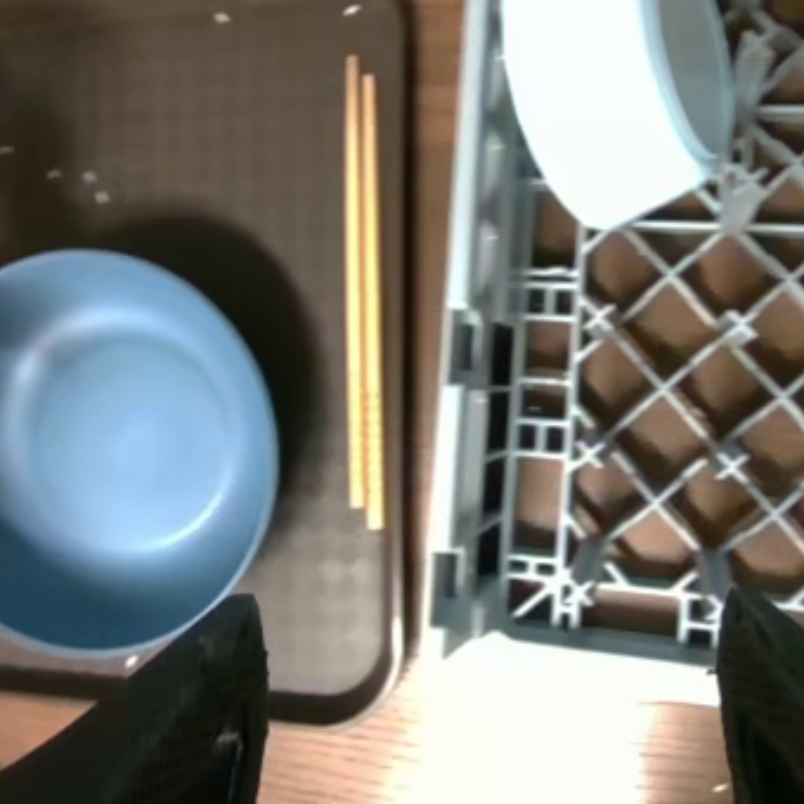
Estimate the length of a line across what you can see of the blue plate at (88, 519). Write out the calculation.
True size ≈ 20.6 cm
Opposite edges: (55, 652), (129, 259)
Apparent size = sqrt((129 - 55)^2 + (652 - 259)^2) = 400 px
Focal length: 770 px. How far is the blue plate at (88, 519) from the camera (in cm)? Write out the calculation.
Distance = focal length * true size / apparent size = 770 * 20.6 / 400 = 39.7 cm
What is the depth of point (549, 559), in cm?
37.5
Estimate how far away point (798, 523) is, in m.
0.358
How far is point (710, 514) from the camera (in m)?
0.367
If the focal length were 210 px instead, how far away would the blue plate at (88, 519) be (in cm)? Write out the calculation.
Distance = focal length * true size / apparent size = 210 * 20.6 / 400 = 10.8 cm
